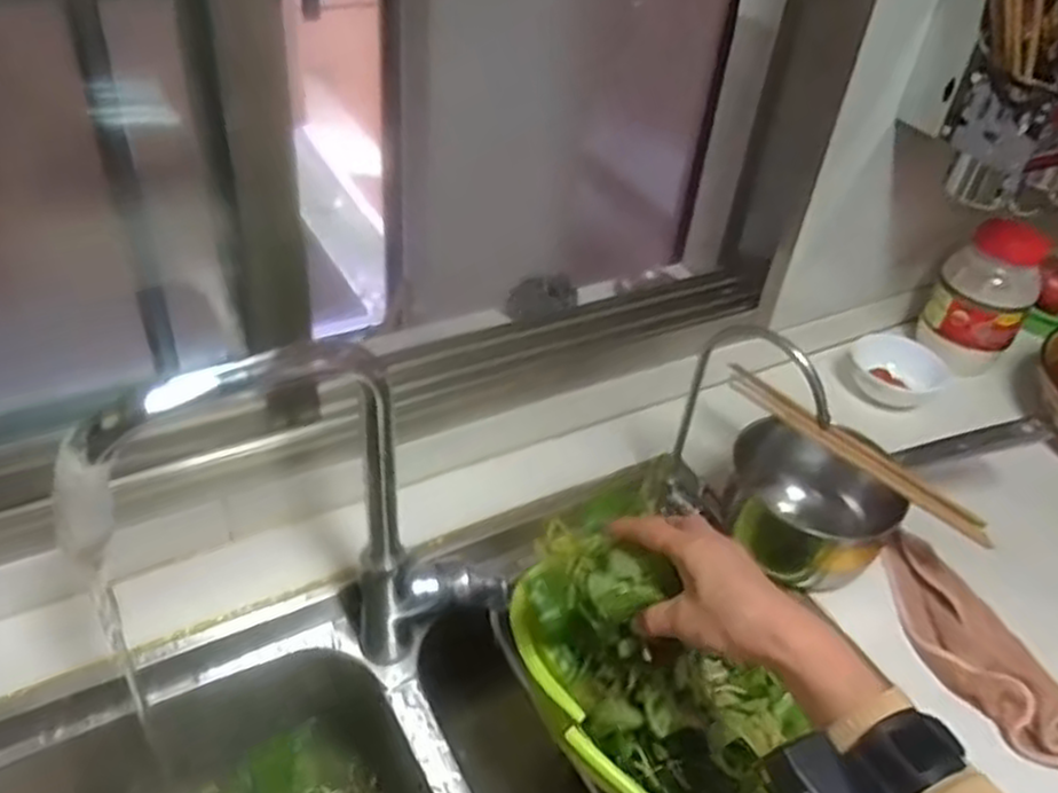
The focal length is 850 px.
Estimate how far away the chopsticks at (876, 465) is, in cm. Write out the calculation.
Opposite edges: (730, 376), (990, 539)
Physical span ~ 29.3 cm
Span in the image = sqrt((990 - 730)**2 + (539 - 376)**2) = 307 px
Distance from the camera = focal length * physical span / span in the image = 850 * 29.3 / 307 = 81.1 cm
